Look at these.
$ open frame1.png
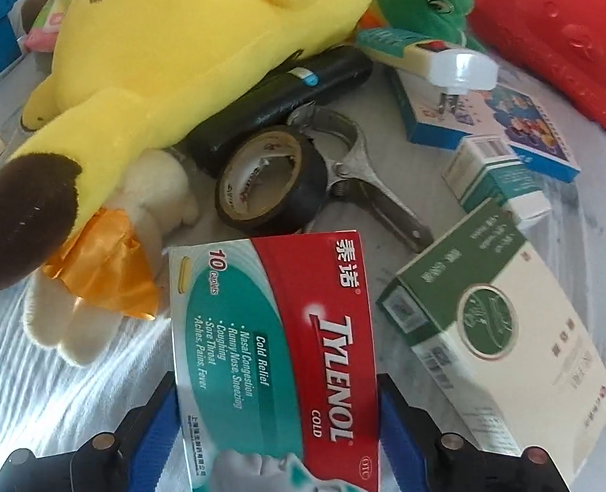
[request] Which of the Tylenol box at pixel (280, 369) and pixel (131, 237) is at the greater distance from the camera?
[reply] Looks like pixel (131, 237).
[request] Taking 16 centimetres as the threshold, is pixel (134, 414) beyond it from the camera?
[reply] No
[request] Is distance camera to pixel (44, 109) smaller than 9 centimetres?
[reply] No
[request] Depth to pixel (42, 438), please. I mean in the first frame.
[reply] Roughly 10.1 centimetres from the viewpoint.
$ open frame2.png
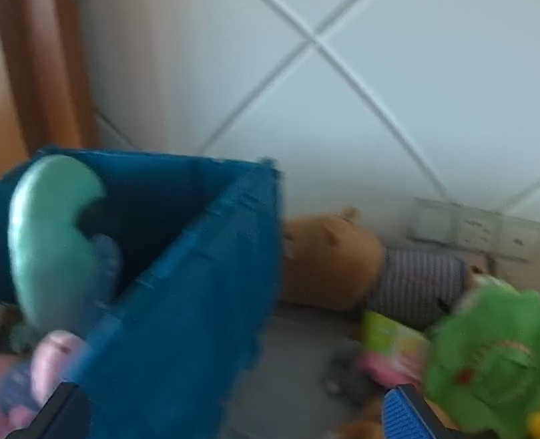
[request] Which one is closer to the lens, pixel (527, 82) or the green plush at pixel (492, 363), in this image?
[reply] The nearer one is the green plush at pixel (492, 363).
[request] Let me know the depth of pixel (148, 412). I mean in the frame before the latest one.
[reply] About 7.6 centimetres from the camera.
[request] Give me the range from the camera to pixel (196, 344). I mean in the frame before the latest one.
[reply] 9.8 centimetres.
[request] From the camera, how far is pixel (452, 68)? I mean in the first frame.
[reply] Looks like 15.3 centimetres.
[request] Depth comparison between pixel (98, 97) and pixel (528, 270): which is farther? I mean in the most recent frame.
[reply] Pixel (98, 97) lies farther out.
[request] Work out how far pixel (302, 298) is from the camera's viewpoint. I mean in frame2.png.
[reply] Roughly 67.9 centimetres.
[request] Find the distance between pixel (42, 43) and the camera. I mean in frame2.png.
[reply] It's about 64.1 centimetres away.
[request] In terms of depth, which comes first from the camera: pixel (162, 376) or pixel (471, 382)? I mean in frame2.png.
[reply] It's pixel (162, 376).
